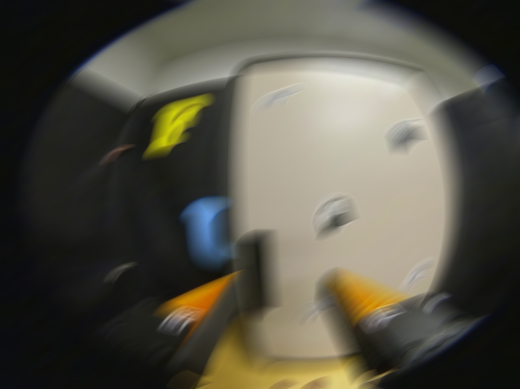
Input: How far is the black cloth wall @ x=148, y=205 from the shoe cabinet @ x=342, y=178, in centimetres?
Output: About 80.9cm, straight-line.
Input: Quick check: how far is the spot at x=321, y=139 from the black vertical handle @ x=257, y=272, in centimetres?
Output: Roughly 22.3cm in a straight line.
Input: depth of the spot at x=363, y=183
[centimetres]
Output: Maybe 19.7cm.
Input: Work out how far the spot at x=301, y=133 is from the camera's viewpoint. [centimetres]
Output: Depth: 21.9cm.
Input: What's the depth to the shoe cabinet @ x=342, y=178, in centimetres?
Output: It's about 20.4cm away.
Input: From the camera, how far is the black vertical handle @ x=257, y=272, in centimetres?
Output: I'd estimate 22.3cm.
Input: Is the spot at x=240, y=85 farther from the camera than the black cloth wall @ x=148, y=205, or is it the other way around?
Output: It's the black cloth wall @ x=148, y=205.
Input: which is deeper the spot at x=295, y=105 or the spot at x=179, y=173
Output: I think the spot at x=179, y=173.
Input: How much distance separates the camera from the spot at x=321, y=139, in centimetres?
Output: The depth is 21.2cm.
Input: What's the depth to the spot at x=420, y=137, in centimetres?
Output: Approximately 16.9cm.
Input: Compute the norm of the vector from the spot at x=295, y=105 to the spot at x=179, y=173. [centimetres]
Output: Roughly 62.5cm.
